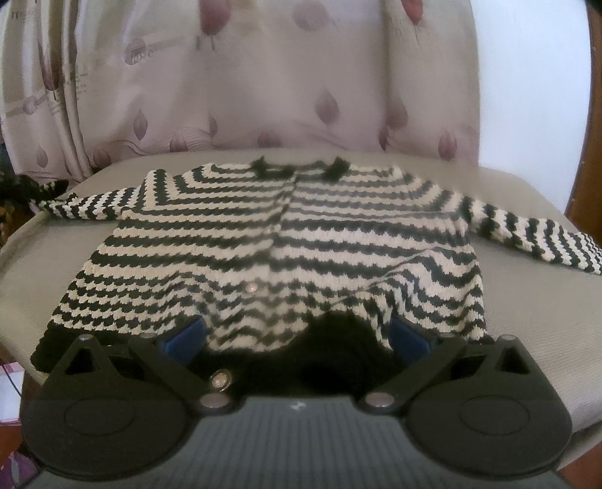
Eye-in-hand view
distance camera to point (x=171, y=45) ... 0.51 m.
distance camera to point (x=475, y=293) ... 0.22 m.
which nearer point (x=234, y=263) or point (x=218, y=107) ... Point (x=234, y=263).
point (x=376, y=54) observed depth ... 0.49 m.
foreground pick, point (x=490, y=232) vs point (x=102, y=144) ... Point (x=490, y=232).
